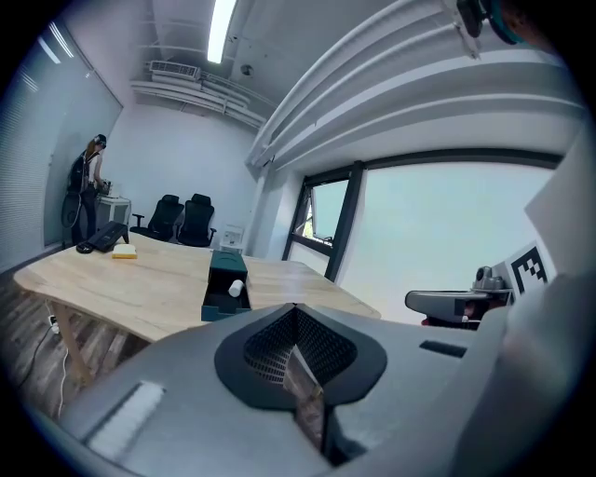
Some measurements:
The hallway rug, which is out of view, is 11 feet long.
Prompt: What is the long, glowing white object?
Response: A ceiling light

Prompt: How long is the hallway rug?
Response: The hallway rug is 11 feet long.

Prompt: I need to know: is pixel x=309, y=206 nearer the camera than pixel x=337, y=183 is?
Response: no

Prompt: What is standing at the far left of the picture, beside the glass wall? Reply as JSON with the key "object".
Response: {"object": "person"}

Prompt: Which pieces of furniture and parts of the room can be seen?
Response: There is a wooden table, black office chairs, a window, ceiling pipes and a wooden-look floor.

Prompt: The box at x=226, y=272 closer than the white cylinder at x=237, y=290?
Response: no

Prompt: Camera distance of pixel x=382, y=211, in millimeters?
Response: about 1060 millimeters

